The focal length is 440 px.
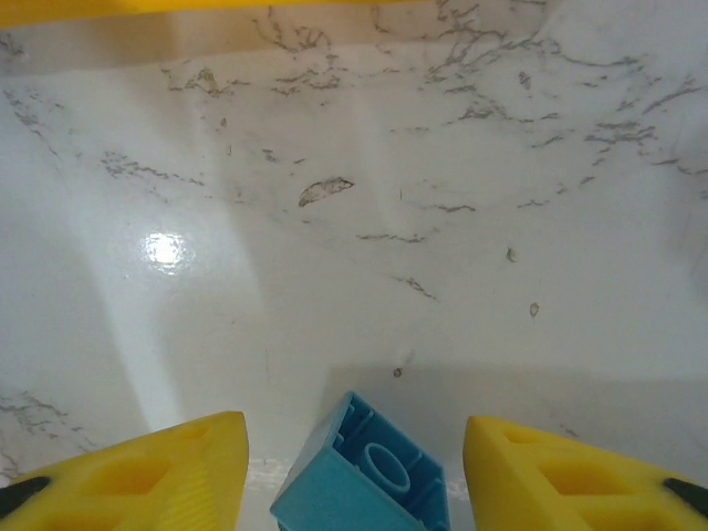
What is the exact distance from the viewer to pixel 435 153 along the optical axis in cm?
10.6

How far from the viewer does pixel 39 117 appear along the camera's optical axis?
0.121 meters

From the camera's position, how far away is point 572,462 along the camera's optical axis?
0.228 feet

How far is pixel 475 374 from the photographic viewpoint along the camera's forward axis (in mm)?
108

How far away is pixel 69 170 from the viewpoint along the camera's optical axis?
12.1 cm

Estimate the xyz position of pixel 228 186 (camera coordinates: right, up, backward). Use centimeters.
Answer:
(-3.3, 2.2, -11.4)

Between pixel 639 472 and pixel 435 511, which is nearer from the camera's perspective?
pixel 639 472

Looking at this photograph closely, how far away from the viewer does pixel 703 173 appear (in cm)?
9.8

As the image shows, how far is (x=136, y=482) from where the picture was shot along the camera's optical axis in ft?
0.236

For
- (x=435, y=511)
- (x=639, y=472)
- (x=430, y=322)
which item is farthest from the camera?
(x=430, y=322)

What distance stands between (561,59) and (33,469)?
0.183 metres

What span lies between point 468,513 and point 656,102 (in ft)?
0.358

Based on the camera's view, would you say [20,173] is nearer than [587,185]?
No

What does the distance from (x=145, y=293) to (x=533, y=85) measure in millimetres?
113

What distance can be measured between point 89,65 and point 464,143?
10.3 centimetres

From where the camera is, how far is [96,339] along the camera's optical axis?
0.123 meters

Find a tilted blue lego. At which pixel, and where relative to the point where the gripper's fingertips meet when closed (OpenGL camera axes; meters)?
[365, 477], offset (0.002, -0.004, 0.010)

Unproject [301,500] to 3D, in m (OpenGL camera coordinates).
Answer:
(-0.010, -0.044, -0.083)
